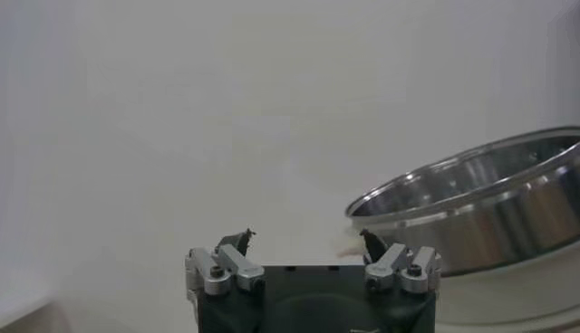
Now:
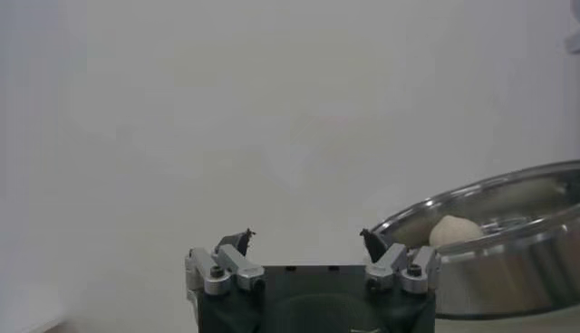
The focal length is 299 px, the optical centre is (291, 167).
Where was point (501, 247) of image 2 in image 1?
[471, 206]
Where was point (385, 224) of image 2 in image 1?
[367, 197]
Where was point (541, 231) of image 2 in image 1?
[507, 189]
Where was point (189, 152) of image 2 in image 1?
[172, 131]
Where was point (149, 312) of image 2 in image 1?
[135, 292]
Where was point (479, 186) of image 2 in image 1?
[456, 159]
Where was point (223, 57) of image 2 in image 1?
[204, 33]
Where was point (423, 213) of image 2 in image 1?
[404, 186]
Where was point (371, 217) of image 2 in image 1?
[354, 194]
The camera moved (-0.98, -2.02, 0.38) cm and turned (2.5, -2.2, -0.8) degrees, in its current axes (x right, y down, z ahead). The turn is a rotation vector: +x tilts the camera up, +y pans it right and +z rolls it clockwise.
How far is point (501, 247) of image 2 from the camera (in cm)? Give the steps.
In image 1: (471, 206)
Lens distortion: small
Without the rotation = (471, 206) rotated by (-2.5, 2.2, 0.8) degrees = (488, 223)
Shift in y = 223 − 247 = -24 px
Pixels from centre = 223 − 167 = 56 px
Depth = (focal length × move down − pixels from centre × move ahead) ÷ shift = (299 × (-2.02) − 56 × 0.38) ÷ (-24) = (-603.98 − 21.28) ÷ (-24) = -625.26 ÷ (-24) = 26.1 cm
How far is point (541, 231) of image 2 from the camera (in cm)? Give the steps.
In image 1: (507, 189)
Lens distortion: small
Without the rotation = (507, 189) rotated by (-2.5, 2.2, 0.8) degrees = (526, 206)
Shift in y = 206 − 231 = -25 px
Pixels from centre = 206 − 167 = 39 px
Depth = (focal length × move down − pixels from centre × move ahead) ÷ shift = (299 × (-2.02) − 39 × 0.38) ÷ (-25) = (-603.98 − 14.82) ÷ (-25) = -618.8 ÷ (-25) = 24.8 cm
